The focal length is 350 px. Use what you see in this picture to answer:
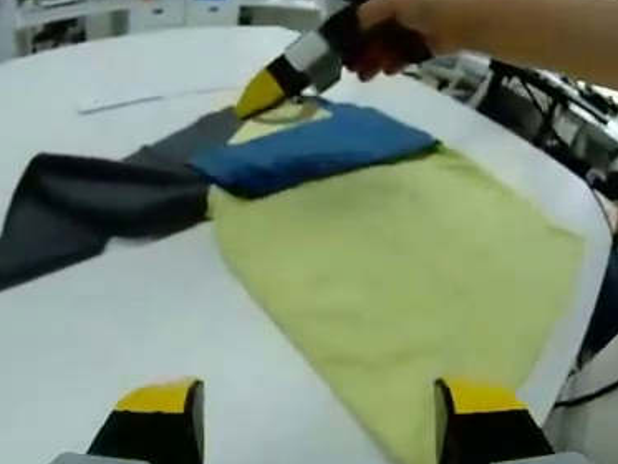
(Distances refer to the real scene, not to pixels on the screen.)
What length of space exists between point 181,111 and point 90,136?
0.408 feet

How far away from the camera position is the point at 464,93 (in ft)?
7.59

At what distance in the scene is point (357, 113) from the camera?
1.557 ft

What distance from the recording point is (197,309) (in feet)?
0.67

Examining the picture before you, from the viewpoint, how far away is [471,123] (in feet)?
1.96

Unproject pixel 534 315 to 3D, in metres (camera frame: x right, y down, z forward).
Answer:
(0.186, 0.069, 0.242)

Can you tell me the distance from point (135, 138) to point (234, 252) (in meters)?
0.21

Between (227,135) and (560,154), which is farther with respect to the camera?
(560,154)

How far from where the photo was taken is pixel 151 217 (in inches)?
9.42

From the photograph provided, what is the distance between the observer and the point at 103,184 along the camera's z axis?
25.0cm

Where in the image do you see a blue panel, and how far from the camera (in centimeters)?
[312, 149], 36.4 centimeters

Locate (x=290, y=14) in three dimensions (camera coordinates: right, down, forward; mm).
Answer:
(-173, -1942, 2711)

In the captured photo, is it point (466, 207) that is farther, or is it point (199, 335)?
point (466, 207)

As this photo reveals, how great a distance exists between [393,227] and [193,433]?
24.9cm

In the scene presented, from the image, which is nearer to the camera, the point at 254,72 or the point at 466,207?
the point at 466,207

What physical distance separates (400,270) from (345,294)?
0.05 metres

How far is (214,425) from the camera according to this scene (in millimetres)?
156

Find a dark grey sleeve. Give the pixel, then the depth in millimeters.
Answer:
(80, 217), 228 millimeters

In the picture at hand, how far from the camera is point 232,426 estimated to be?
0.514 ft
